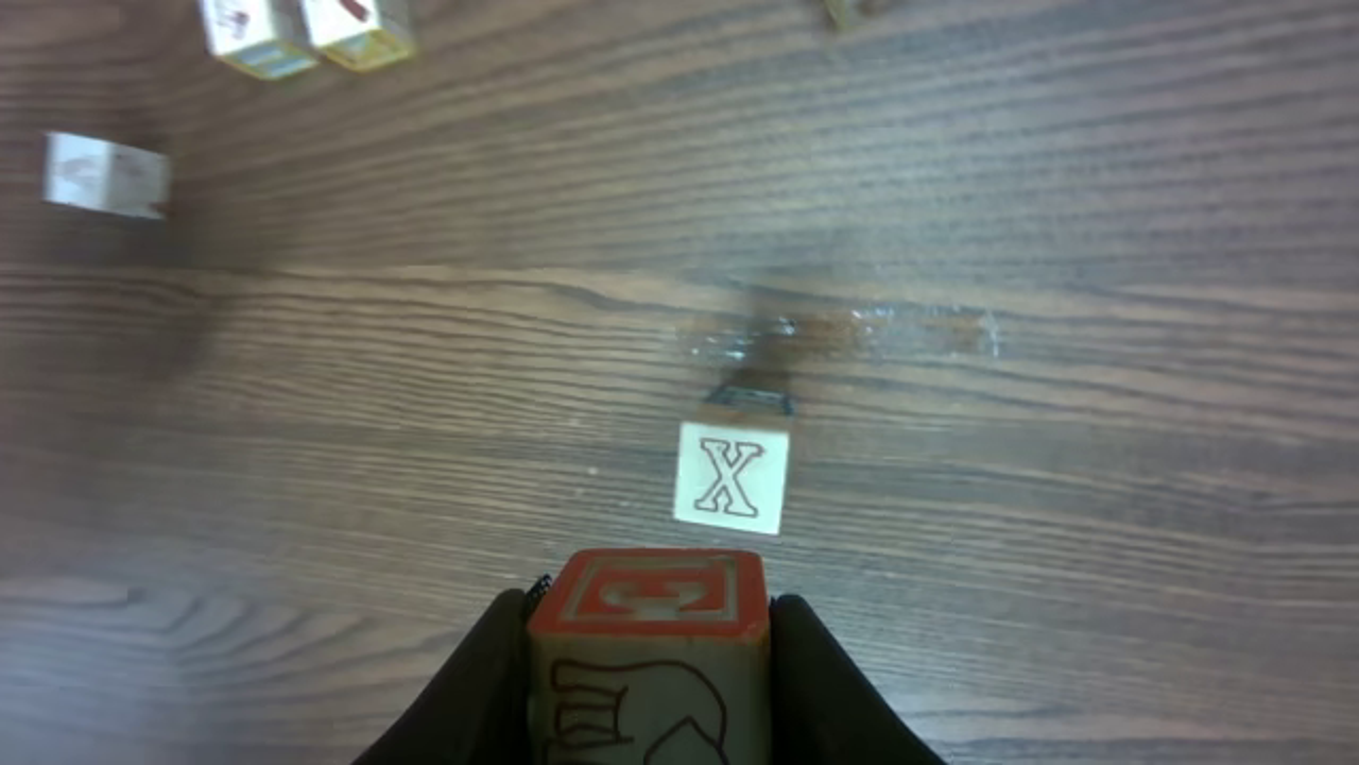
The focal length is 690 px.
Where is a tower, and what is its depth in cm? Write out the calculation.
Pixel: (731, 477)
Edge pixels: (678, 448), (789, 464)
Span in pixels = sqrt((789 - 678)^2 + (464 - 448)^2) = 112 px
Physical span ≈ 3.1 cm
Distance from the camera = focal length * physical span / span in pixels = 690 * 3.1 / 112 = 19.1 cm
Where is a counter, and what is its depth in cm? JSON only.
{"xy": [1062, 532], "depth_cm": 26.0}
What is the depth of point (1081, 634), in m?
0.26
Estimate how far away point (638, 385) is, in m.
0.29
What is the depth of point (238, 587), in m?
0.34
